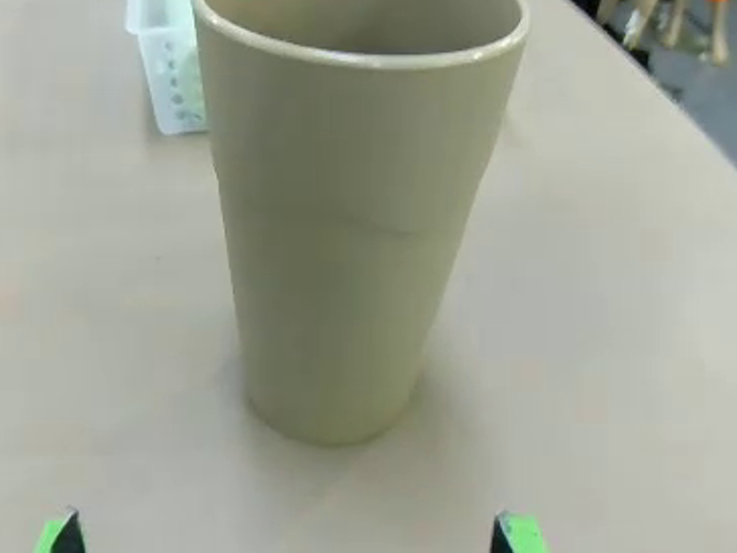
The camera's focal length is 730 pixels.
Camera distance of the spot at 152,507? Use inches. 9.4 in
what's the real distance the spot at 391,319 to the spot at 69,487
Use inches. 5.2 in
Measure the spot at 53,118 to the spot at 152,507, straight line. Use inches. 10.6 in
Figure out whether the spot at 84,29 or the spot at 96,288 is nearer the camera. the spot at 96,288
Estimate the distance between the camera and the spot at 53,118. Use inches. 16.1 in
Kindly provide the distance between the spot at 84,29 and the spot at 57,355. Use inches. 12.6 in
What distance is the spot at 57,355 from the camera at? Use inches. 11.1 in
